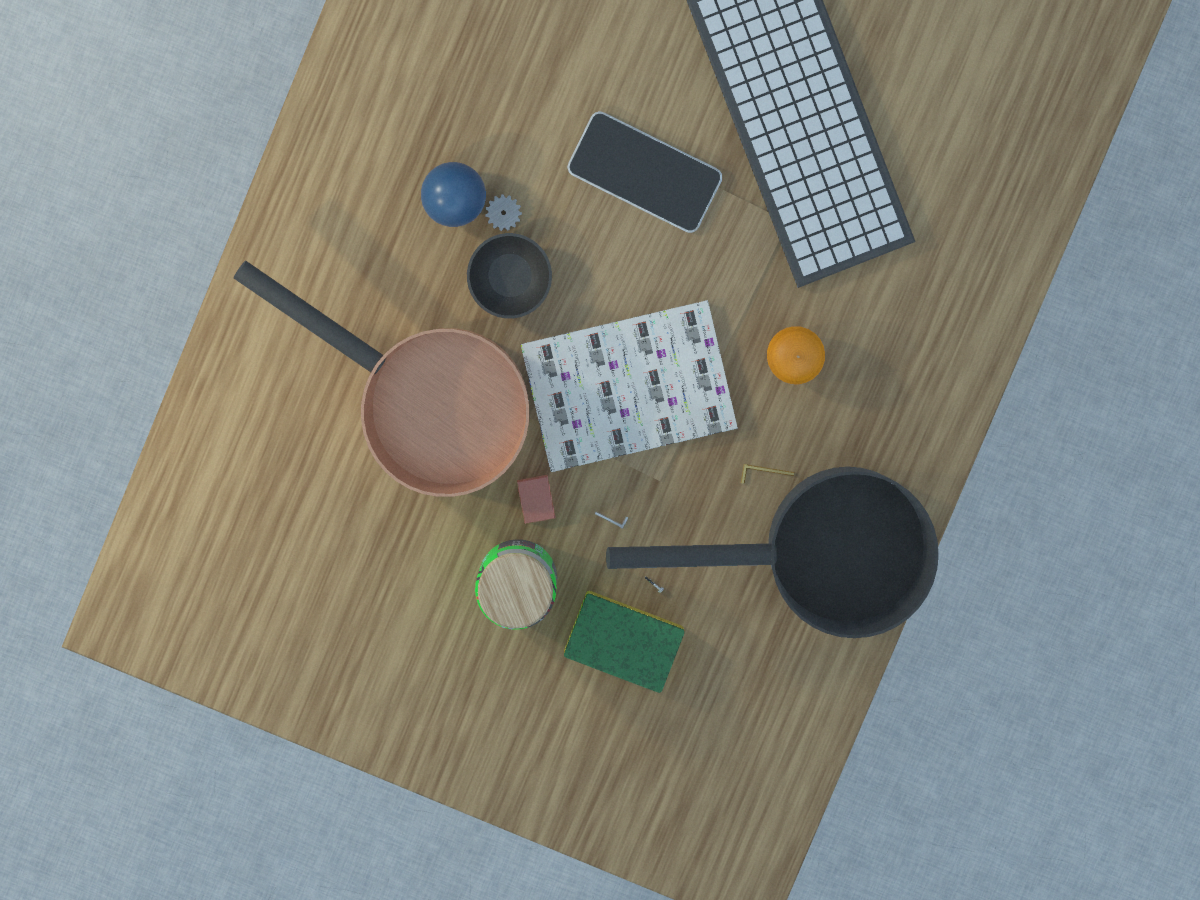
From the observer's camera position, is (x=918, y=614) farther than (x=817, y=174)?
Yes

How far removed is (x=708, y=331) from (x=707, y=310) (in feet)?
0.071

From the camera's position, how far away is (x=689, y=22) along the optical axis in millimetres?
3233

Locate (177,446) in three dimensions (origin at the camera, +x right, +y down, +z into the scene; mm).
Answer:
(-439, -4, 3264)

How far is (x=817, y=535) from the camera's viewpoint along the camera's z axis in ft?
10.723

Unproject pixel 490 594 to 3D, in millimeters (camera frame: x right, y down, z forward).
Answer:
(-110, 145, 3154)

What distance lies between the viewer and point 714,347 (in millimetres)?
3244

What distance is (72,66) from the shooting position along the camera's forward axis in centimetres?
399.9

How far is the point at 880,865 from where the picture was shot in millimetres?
4077

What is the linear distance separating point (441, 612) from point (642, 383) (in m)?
0.319

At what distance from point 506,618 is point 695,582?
23.0 cm

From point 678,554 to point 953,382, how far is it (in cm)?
35.2

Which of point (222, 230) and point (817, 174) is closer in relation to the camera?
point (817, 174)

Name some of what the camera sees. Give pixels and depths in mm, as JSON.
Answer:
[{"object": "block", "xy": [536, 499], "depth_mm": 3247}, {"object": "ball", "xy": [453, 194], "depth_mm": 3179}]

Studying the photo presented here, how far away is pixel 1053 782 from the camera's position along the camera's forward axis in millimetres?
4070

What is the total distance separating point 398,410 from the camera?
3255mm

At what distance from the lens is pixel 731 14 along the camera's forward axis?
3.216m
